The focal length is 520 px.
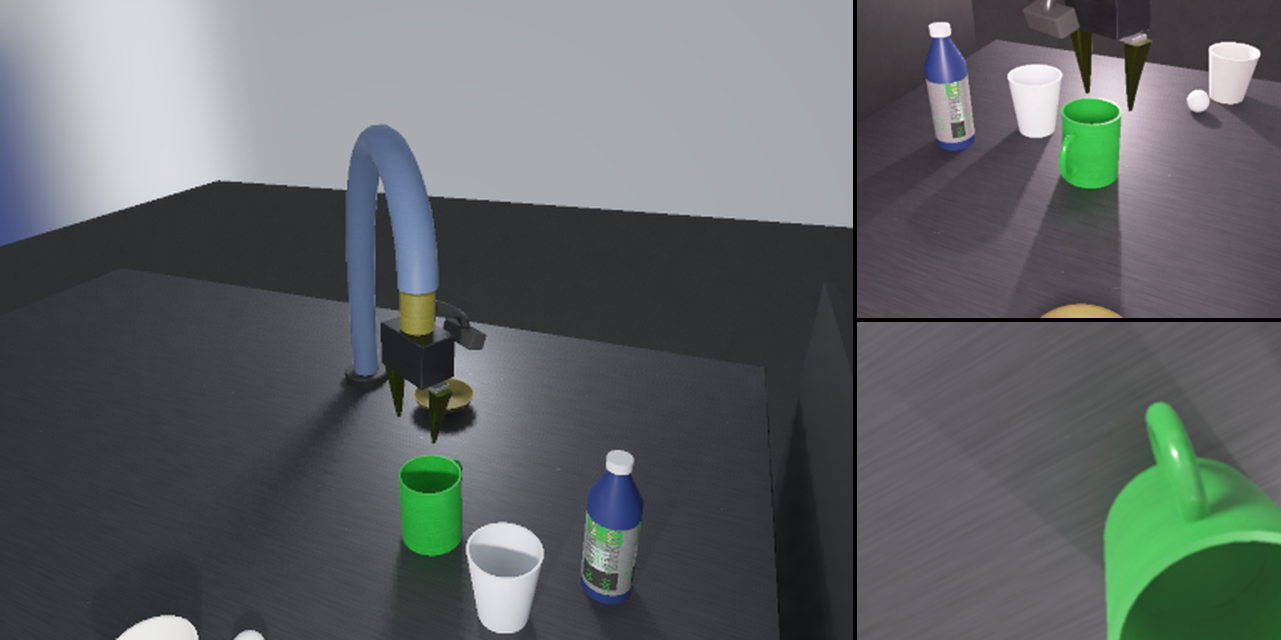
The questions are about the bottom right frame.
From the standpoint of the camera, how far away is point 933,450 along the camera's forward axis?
0.863 feet

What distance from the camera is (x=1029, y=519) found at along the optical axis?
0.270 m

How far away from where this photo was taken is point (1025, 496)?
0.267 m

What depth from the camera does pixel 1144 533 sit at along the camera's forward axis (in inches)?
7.43

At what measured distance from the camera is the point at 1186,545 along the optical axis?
0.158 m

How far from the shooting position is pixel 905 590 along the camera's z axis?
11.18 inches

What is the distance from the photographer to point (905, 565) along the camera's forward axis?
0.919ft

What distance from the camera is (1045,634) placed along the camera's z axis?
11.28 inches

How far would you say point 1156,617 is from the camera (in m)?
0.261
